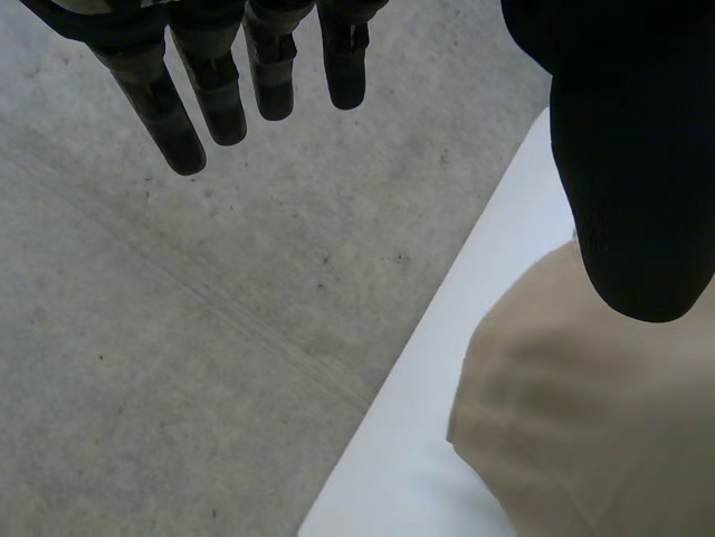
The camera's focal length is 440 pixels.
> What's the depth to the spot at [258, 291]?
About 59.9 cm from the camera.
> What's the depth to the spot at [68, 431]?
About 49.3 cm from the camera.
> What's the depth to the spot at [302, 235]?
About 63.8 cm from the camera.
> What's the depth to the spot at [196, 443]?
About 53.1 cm from the camera.
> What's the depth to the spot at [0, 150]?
About 54.0 cm from the camera.
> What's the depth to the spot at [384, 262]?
About 67.0 cm from the camera.
